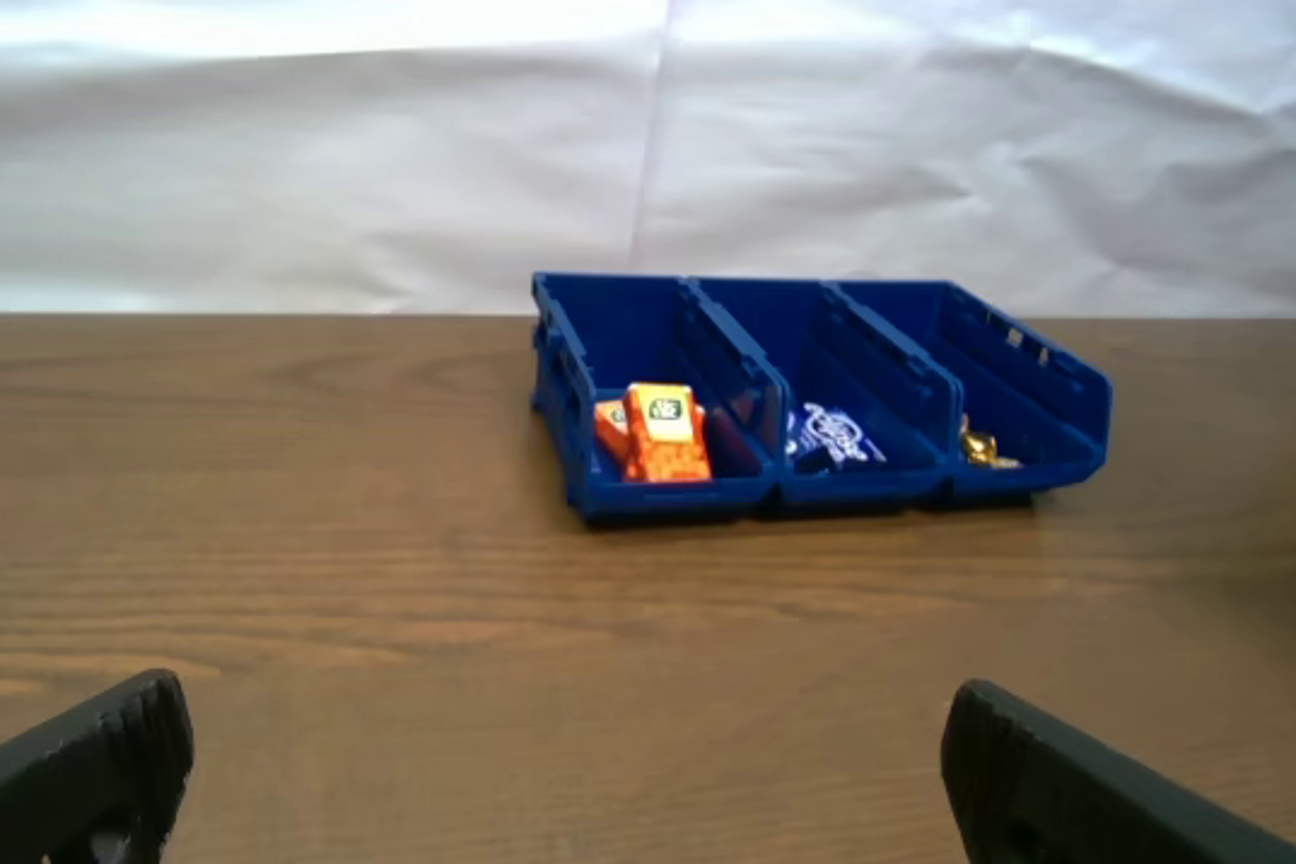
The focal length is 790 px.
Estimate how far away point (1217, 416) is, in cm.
59.1
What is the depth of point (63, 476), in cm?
40.2
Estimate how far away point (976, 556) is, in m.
0.413
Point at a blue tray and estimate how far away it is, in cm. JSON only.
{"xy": [896, 351], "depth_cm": 44.1}
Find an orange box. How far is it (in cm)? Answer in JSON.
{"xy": [667, 418], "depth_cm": 41.3}
